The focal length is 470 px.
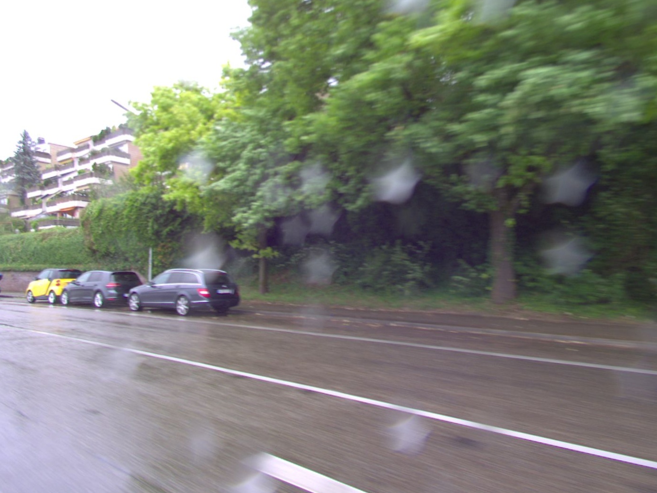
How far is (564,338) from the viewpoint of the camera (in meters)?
9.95

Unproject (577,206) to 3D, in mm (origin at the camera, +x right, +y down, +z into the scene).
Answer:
(9585, -1500, 18441)

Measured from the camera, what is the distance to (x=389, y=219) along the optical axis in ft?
60.6

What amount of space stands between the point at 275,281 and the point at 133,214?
750 centimetres

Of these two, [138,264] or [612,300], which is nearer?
[612,300]

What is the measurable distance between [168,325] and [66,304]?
9799 mm

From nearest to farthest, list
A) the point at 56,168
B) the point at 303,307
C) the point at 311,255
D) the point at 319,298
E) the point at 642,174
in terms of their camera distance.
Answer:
the point at 642,174 < the point at 303,307 < the point at 319,298 < the point at 311,255 < the point at 56,168

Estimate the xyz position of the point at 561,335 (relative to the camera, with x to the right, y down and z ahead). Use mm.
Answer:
(4948, 1833, 10110)

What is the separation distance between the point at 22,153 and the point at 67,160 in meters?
9.24

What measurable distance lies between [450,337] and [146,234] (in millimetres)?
17127

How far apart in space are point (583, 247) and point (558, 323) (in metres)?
2.82

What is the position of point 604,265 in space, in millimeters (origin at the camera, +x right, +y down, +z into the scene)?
(7784, 544, 13531)

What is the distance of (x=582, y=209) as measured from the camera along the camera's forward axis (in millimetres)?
18345

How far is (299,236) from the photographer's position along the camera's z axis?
26.9m

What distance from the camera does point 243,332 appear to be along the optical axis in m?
10.5

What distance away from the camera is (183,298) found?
14453 mm

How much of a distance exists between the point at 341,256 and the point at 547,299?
31.2 feet

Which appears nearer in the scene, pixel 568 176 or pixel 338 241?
pixel 568 176

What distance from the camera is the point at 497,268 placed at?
17.2 metres

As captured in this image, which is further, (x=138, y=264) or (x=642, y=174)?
(x=138, y=264)

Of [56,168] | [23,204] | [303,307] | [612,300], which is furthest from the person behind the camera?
[23,204]

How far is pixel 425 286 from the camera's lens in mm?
17032

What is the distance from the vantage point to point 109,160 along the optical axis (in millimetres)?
53542
